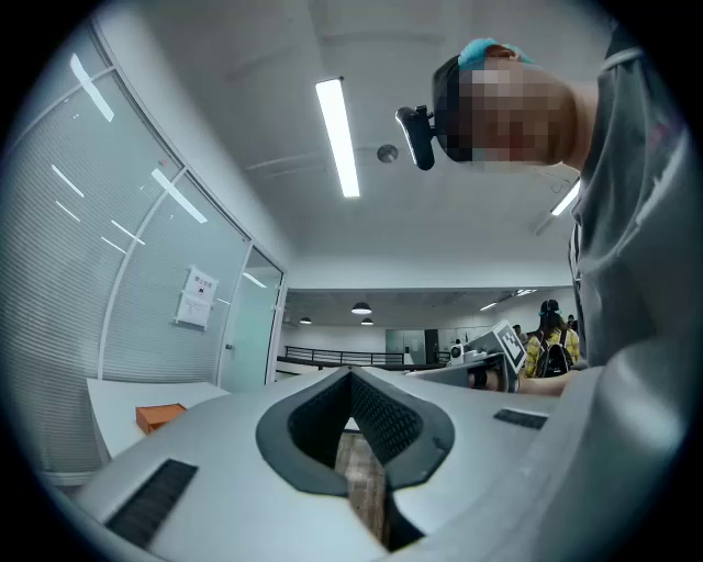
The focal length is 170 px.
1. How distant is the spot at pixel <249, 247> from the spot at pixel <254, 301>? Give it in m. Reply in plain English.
approx 0.71 m
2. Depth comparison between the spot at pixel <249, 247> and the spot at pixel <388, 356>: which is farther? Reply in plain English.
Farther: the spot at pixel <388, 356>
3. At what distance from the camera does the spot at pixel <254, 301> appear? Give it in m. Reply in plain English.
It's 2.01 m away.
